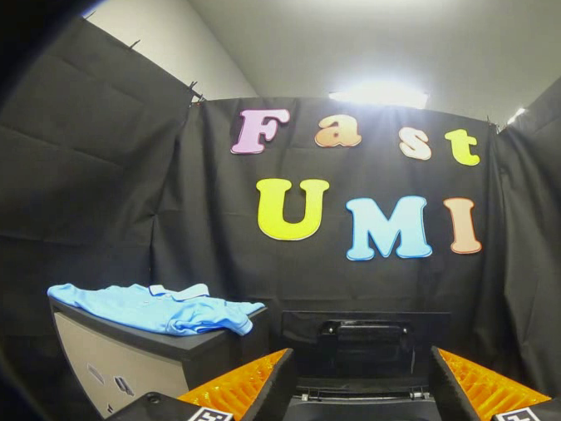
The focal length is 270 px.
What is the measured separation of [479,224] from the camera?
3.298ft

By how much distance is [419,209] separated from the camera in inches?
41.70

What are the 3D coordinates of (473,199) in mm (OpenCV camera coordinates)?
(900, -91, 1061)

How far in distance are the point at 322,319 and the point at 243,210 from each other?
828 mm

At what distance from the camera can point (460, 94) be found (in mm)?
2152

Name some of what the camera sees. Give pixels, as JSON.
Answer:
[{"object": "cabinet", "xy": [121, 359]}]

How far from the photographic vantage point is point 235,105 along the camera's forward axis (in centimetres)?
150.8

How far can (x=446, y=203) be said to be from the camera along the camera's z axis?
1069 millimetres

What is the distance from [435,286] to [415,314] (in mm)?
599

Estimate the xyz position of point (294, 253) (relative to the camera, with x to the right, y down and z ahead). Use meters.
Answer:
(0.057, 0.205, 1.136)

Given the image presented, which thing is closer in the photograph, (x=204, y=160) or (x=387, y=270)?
(x=387, y=270)

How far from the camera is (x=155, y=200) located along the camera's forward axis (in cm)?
120.8

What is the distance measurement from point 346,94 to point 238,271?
234.4 cm

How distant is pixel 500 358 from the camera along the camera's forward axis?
0.702 meters

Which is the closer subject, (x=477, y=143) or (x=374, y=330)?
(x=374, y=330)

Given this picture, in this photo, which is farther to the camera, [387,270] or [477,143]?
[477,143]

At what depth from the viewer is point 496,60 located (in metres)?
1.527

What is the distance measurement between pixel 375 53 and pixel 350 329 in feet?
8.272
